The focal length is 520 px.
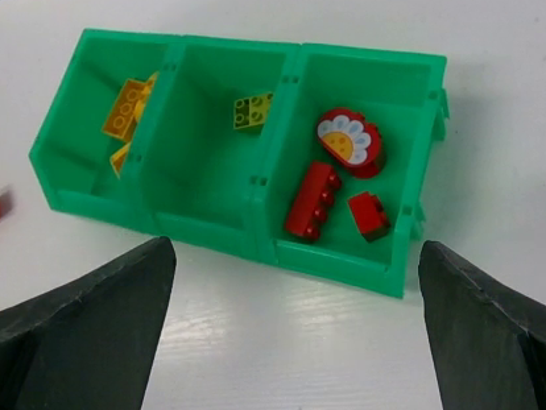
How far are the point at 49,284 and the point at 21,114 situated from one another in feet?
0.731

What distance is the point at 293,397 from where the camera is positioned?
42.1cm

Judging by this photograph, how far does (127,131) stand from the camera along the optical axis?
534mm

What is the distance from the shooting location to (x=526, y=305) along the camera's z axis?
0.094m

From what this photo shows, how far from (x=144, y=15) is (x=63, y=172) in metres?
0.218

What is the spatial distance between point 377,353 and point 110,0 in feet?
1.717

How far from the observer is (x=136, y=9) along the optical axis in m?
0.622

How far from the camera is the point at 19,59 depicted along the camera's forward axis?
2.208 feet

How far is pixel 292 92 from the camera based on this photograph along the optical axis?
409 millimetres

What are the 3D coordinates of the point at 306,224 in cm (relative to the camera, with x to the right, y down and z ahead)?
(2.7, 1.6, 41.5)

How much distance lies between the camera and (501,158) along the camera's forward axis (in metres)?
0.410

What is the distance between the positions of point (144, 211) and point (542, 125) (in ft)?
1.129

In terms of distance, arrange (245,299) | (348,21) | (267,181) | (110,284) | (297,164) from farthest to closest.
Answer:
(348,21)
(245,299)
(297,164)
(267,181)
(110,284)

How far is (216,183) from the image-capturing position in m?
0.503

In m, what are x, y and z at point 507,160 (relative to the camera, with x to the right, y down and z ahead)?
(0.191, -0.036, 0.408)

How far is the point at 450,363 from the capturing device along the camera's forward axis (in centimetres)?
11.4

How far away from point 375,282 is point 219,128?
228mm

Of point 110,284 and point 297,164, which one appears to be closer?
point 110,284

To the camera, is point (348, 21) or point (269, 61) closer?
point (269, 61)

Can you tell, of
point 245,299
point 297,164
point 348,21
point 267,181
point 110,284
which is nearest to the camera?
point 110,284

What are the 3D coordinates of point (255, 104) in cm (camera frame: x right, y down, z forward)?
(-1.6, -9.4, 48.5)

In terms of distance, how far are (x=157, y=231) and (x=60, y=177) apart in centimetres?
12.6

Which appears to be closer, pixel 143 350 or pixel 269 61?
pixel 143 350
